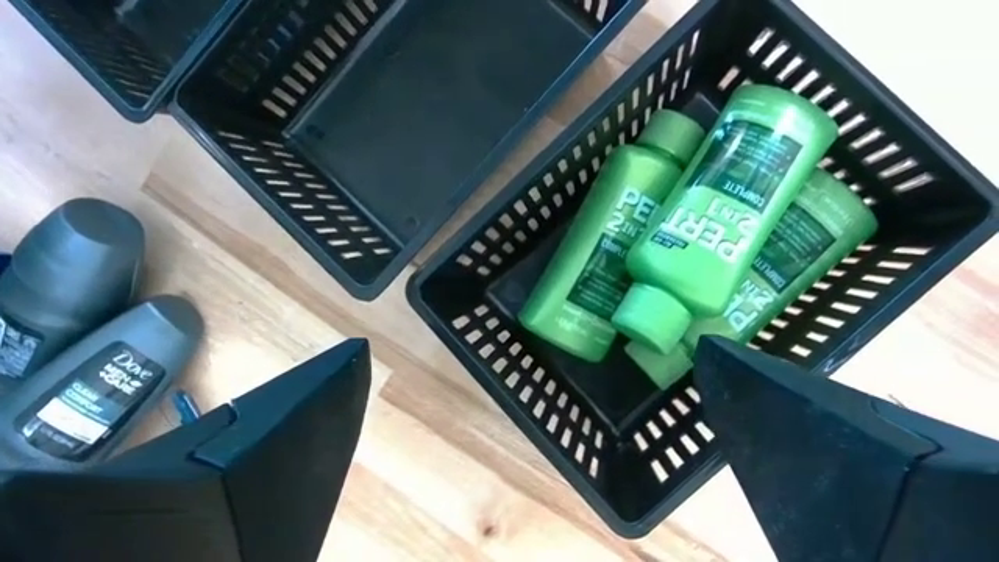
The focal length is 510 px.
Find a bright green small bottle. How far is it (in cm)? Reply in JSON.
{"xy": [828, 224], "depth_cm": 17.6}
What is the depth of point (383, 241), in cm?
22.3
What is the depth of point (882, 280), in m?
0.16
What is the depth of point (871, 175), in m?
0.17
